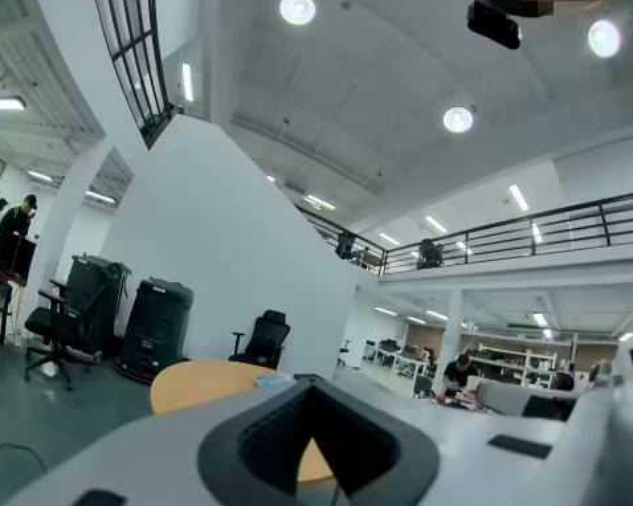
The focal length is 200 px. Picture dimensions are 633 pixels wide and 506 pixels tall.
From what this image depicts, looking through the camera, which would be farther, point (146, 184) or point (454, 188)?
point (454, 188)

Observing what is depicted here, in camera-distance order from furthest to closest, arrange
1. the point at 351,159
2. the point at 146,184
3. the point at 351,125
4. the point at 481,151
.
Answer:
the point at 351,159 → the point at 351,125 → the point at 481,151 → the point at 146,184

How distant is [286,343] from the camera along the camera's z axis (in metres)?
2.727

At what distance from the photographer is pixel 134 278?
1.969 m

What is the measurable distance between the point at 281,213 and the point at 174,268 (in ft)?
5.516

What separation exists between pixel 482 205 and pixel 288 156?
242.98 inches

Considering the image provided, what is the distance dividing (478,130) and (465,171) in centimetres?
98.4

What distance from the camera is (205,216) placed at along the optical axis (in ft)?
8.260

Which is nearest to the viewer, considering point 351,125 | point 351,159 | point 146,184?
point 146,184

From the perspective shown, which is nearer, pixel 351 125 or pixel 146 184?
pixel 146 184

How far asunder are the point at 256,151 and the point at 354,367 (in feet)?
25.099

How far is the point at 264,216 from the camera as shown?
2.897m

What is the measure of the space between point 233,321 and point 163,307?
40.81 inches

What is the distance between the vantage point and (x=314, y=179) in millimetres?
6929

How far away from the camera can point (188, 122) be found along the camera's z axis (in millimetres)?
2570

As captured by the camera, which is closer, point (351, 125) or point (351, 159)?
point (351, 125)

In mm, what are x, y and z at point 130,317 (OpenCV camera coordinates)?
(-1770, 545, 1416)

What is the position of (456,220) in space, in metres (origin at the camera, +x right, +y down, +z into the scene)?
(4.788, -1.243, 6.138)

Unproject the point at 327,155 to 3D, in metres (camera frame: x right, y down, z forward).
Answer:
(0.335, -2.958, 5.869)

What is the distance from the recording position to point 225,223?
8.613ft

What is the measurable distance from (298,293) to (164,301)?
180.7 centimetres

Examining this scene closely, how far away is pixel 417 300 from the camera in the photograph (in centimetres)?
580.5

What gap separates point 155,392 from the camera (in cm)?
47.2
